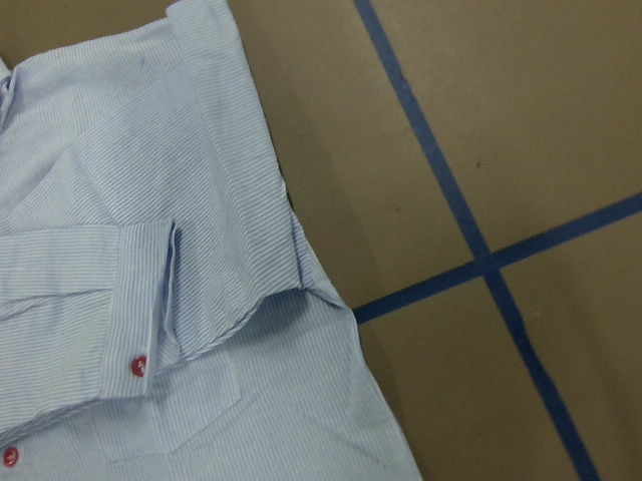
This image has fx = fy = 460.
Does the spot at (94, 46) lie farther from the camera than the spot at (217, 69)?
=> yes
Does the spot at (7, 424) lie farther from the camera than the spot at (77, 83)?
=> no
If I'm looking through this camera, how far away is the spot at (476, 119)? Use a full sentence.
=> The z-distance from the camera to the spot at (476, 119) is 283 mm.
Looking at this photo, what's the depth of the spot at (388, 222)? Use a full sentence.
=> The photo places the spot at (388, 222) at a depth of 286 mm.
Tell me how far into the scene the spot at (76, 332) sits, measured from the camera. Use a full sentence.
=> The camera sees the spot at (76, 332) at a depth of 316 mm.
